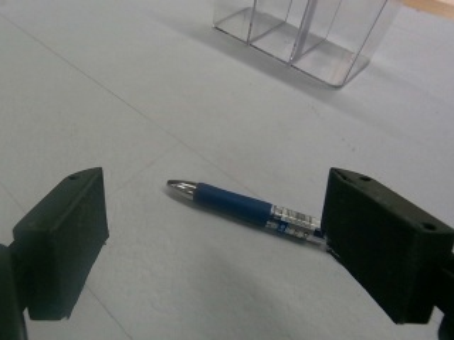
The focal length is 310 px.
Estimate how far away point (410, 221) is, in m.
0.068
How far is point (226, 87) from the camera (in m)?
0.227
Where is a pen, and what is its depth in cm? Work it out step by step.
Location: (253, 210)
Edges: (243, 220), (250, 198)
Span in the image = sqrt((250 - 243)**2 + (220 - 198)**2) = 23 px
Physical span ~ 1.1 cm
Distance from the camera = focal length * physical span / span in the image = 310 * 1.1 / 23 = 14.8 cm
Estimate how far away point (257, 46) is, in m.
0.260
